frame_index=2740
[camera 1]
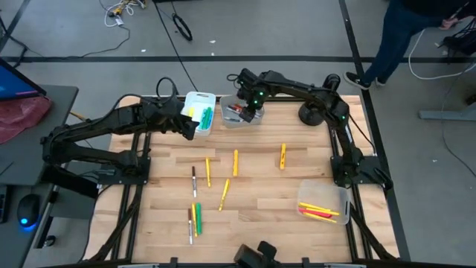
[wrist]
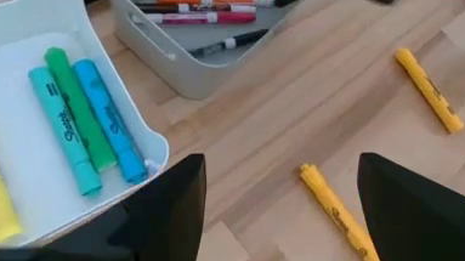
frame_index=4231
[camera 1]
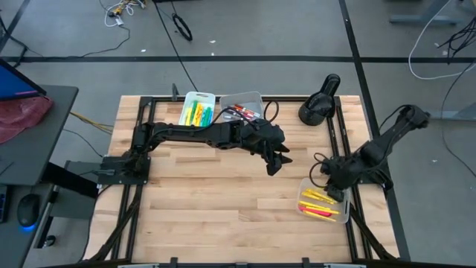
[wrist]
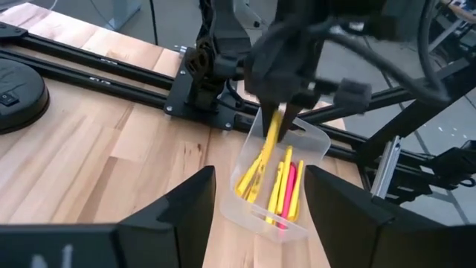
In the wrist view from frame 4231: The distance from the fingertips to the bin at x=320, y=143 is 0.352 m.
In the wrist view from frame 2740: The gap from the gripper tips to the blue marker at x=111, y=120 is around 0.257 m.
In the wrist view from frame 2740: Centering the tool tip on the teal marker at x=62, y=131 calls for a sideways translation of 0.162 m left.
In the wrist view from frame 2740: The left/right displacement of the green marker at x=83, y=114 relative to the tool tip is 0.150 m left.
